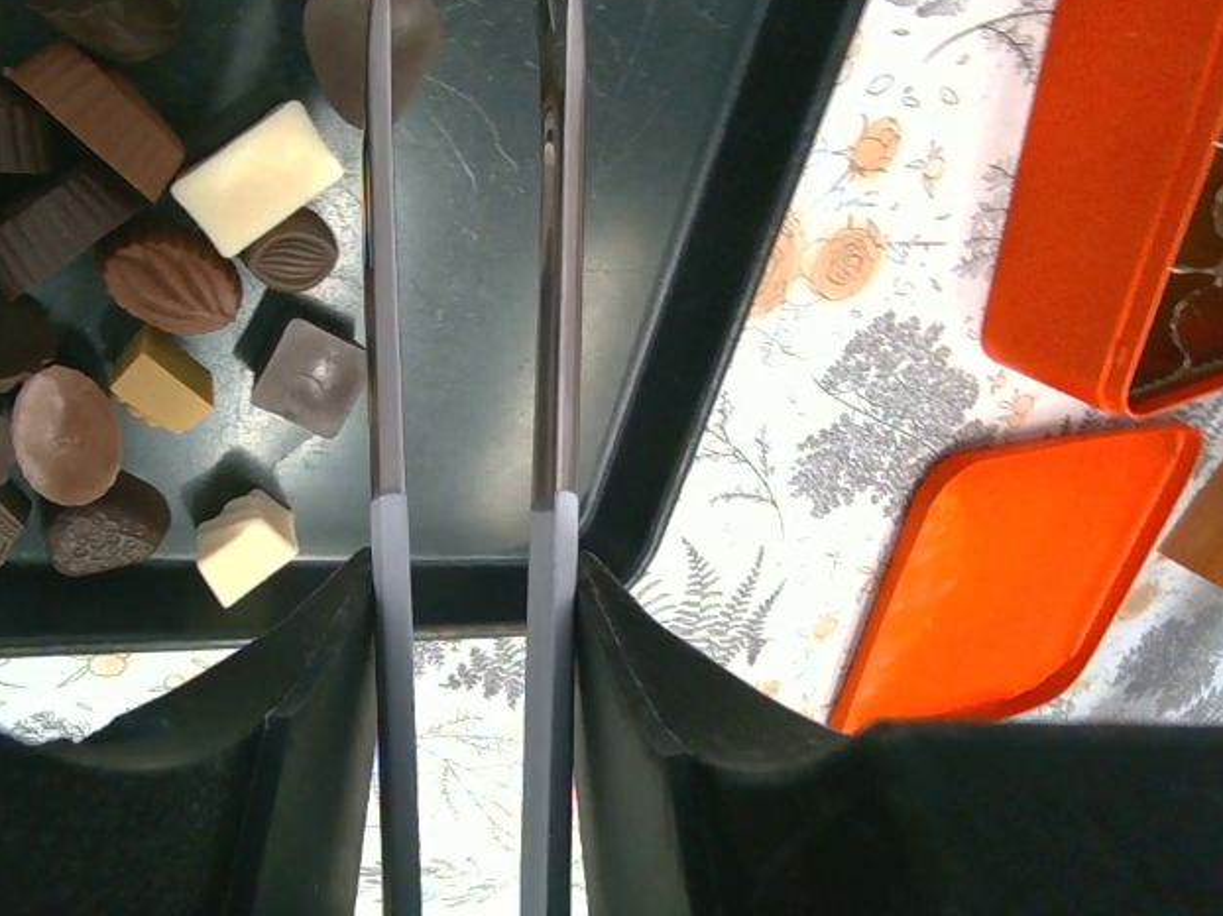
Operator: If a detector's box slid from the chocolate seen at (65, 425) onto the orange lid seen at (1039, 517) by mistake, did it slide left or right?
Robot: right
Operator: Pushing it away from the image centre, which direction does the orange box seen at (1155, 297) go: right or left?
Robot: right
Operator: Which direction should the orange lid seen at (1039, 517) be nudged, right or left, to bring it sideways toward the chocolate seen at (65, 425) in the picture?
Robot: left
